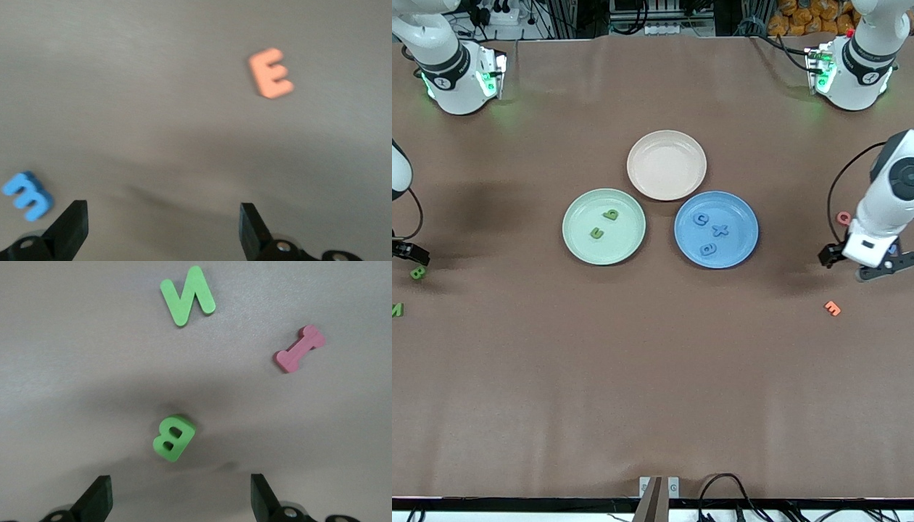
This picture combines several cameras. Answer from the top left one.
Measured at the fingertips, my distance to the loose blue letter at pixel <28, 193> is 119 millimetres.
